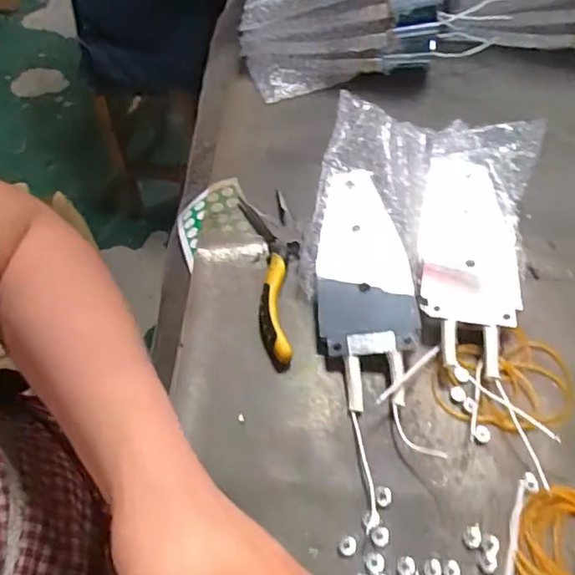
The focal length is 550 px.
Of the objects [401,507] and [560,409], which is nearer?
[401,507]

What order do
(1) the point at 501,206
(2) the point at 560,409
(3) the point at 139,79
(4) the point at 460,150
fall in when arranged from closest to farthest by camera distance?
(2) the point at 560,409, (1) the point at 501,206, (4) the point at 460,150, (3) the point at 139,79

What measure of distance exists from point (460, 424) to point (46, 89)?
1.80m

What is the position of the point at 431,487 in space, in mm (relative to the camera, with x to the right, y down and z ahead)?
(85, 118, 328)

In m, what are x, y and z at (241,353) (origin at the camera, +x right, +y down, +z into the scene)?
(-0.031, 0.045, 0.372)

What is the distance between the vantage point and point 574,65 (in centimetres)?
55.9

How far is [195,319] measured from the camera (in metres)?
0.38

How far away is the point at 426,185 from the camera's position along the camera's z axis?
43.6 centimetres

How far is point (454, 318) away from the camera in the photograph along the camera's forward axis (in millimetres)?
365

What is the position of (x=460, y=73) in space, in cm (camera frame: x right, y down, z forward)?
(17.5, -21.6, 55.8)

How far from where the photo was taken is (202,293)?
0.39 m

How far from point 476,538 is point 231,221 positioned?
279mm

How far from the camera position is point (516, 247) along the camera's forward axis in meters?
0.39

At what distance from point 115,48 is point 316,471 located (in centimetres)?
95.4

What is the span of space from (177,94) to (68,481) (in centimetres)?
80.8

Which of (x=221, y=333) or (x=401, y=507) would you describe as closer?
(x=401, y=507)

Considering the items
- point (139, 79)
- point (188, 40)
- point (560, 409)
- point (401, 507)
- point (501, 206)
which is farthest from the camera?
point (139, 79)

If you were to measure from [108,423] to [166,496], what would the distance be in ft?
0.15

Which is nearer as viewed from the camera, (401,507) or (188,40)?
(401,507)

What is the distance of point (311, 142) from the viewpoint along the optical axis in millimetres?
483

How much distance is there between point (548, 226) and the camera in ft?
1.44

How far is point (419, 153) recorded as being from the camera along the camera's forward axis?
42.9 centimetres

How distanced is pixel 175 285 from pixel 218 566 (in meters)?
0.26
